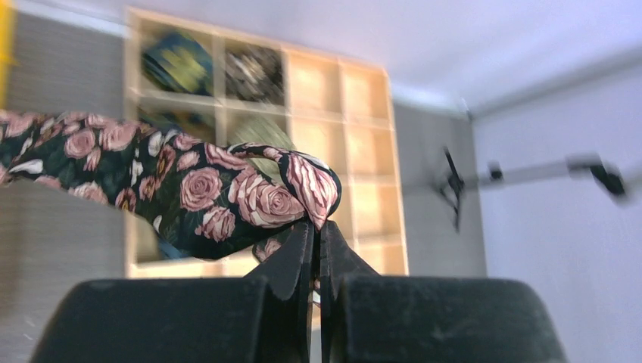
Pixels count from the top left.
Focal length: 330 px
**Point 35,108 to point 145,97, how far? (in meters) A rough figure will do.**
0.13

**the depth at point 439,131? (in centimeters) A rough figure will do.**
78

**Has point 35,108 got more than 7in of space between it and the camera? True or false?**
True

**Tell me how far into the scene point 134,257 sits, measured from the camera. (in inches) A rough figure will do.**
15

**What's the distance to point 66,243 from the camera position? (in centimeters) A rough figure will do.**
39

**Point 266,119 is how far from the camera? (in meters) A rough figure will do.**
0.49

